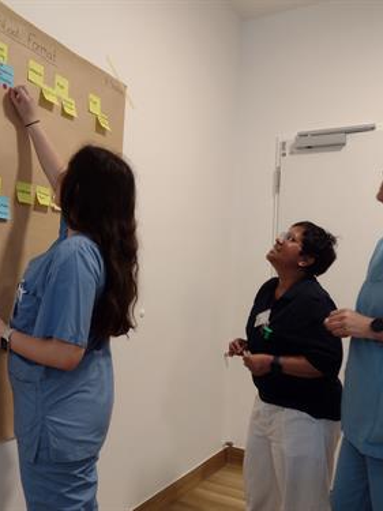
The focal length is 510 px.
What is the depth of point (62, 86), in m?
1.75
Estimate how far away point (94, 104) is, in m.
1.92
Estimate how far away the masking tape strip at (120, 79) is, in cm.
208.6
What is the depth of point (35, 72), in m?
1.64
